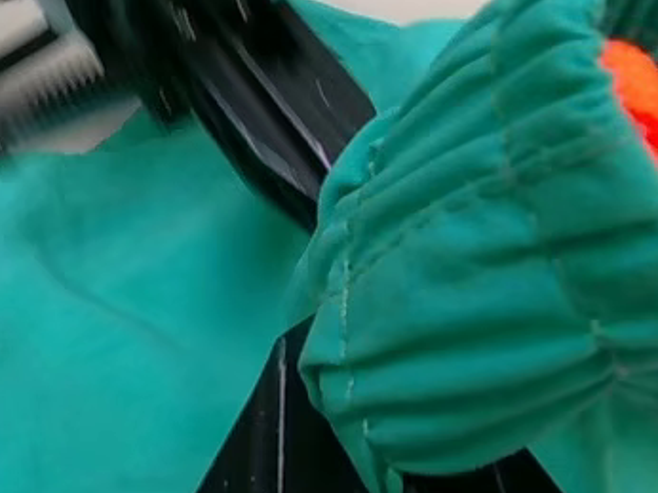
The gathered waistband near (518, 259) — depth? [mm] 60
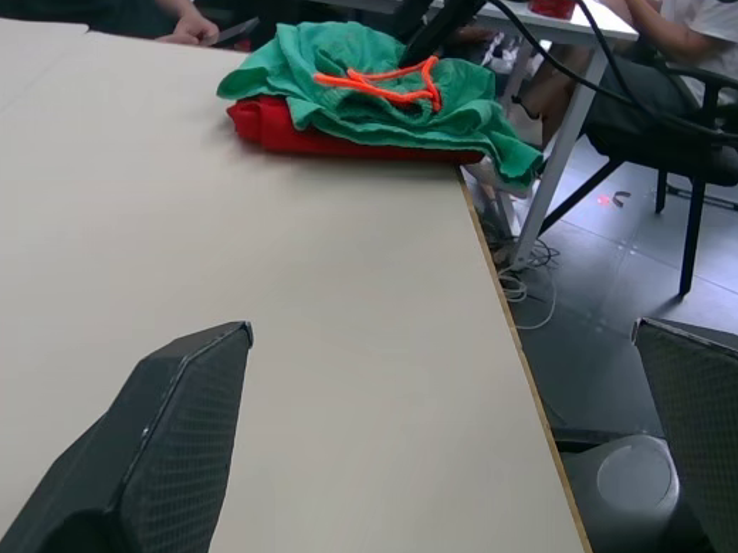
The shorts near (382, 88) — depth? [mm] 464
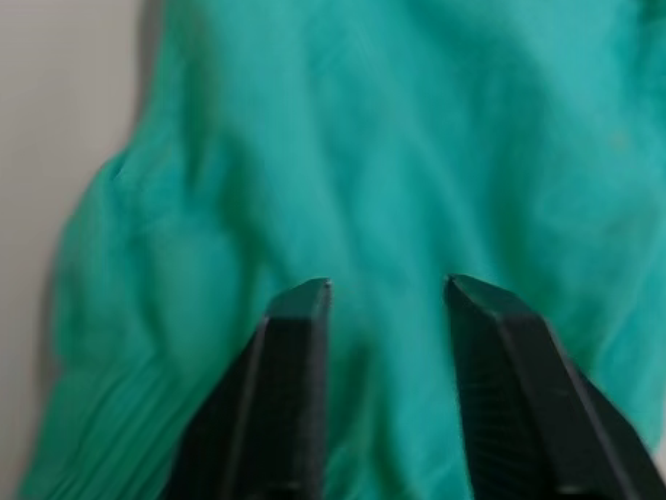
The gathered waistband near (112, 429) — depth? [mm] 109
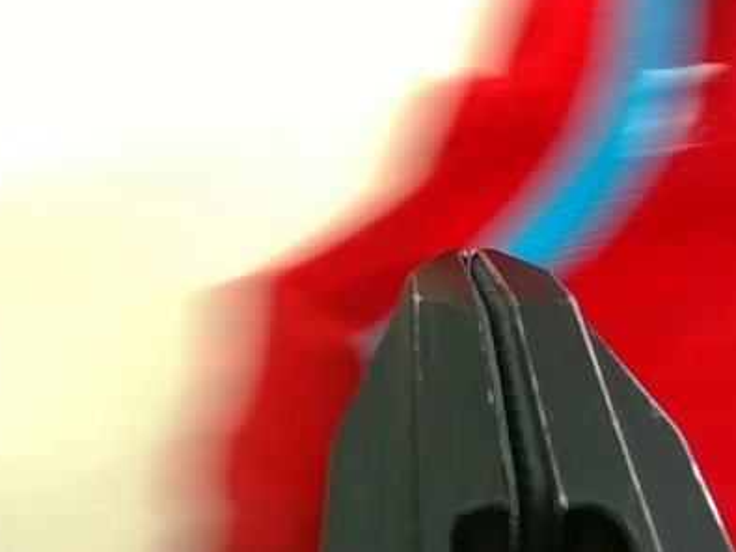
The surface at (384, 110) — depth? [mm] 124
